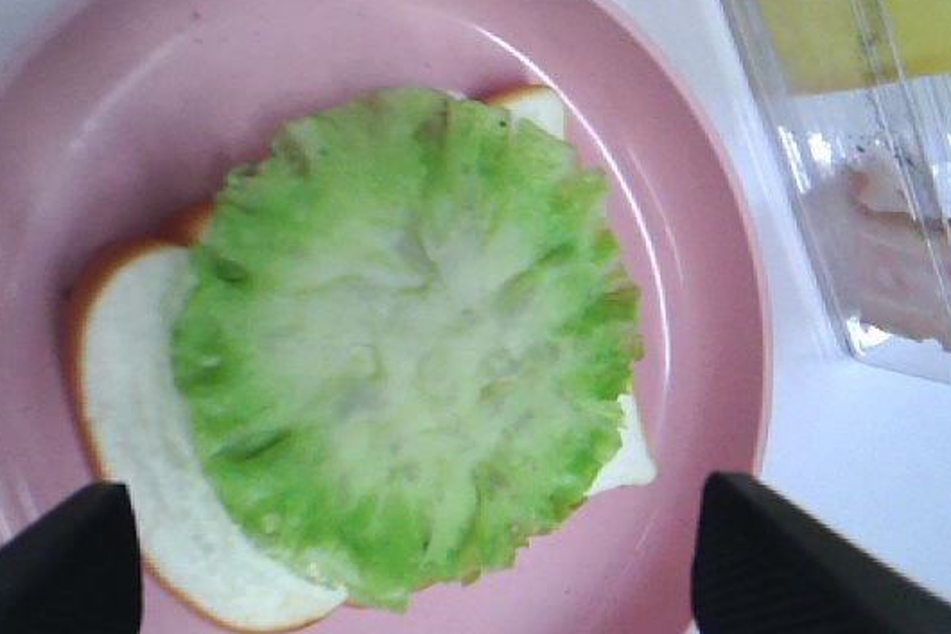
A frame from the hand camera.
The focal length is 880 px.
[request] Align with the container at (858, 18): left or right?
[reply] right
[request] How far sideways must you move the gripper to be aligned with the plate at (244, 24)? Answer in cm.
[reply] 3.6 left
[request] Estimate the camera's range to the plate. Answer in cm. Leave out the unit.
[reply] 19.6
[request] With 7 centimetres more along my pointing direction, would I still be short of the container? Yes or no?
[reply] Yes.
